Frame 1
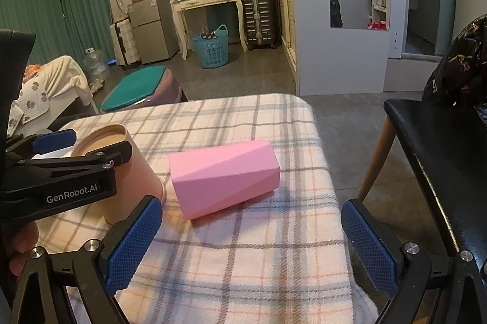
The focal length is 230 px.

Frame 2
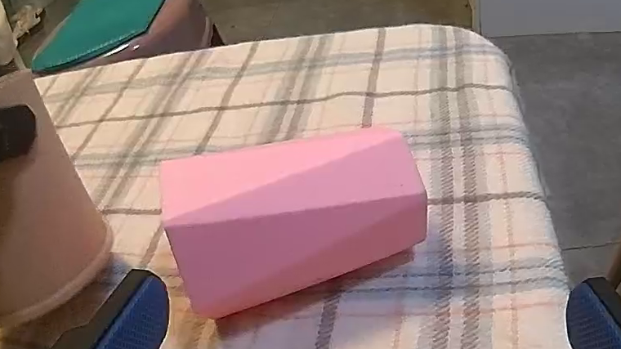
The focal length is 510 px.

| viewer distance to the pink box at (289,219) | 7 inches |
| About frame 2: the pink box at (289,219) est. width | 2 inches |
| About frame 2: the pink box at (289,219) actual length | 4 inches |
